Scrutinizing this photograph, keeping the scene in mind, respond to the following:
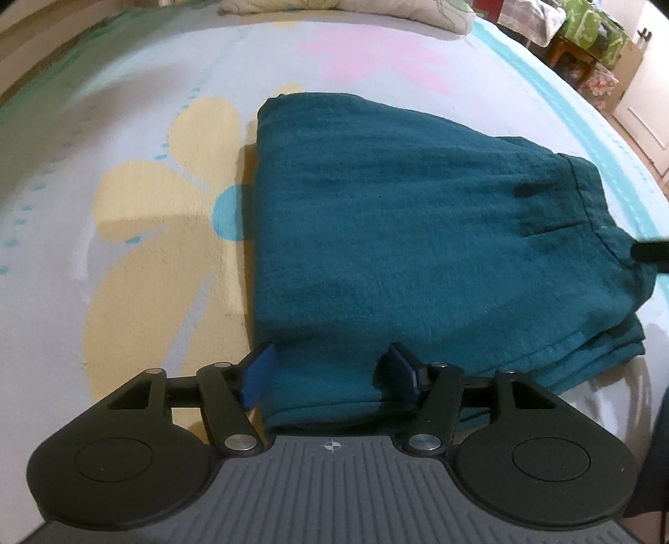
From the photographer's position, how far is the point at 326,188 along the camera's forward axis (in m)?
0.161

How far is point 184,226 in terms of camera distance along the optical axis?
0.186 meters

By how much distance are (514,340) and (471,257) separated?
4.8cm

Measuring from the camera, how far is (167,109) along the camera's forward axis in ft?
0.857

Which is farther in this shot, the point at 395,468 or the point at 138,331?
the point at 138,331

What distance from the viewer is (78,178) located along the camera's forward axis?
0.687 feet

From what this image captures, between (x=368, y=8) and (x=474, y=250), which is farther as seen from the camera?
(x=368, y=8)

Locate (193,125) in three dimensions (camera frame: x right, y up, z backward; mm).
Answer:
(-122, 137, -244)

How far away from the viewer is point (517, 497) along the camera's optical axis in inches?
1.52

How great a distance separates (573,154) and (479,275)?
315 millimetres

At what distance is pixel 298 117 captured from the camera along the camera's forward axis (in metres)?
0.181

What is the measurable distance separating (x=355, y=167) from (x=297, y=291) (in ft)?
0.258

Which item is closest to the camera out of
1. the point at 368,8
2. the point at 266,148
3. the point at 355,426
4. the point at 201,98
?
the point at 355,426

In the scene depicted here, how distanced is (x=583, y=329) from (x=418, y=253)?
0.110m

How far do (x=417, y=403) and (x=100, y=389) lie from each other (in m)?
0.158

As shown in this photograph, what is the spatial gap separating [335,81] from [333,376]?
307 millimetres

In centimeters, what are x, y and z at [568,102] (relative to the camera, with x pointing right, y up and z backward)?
(45.3, 32.9, -38.9)

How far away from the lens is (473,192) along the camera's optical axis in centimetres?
16.3

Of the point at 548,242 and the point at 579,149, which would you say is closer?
the point at 548,242

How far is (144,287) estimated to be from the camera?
0.163 metres

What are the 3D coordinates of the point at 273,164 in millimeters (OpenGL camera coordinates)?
(-31, 63, -169)

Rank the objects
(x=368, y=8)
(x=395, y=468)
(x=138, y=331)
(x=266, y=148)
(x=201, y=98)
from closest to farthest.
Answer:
(x=395, y=468)
(x=138, y=331)
(x=266, y=148)
(x=201, y=98)
(x=368, y=8)

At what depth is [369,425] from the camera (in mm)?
123
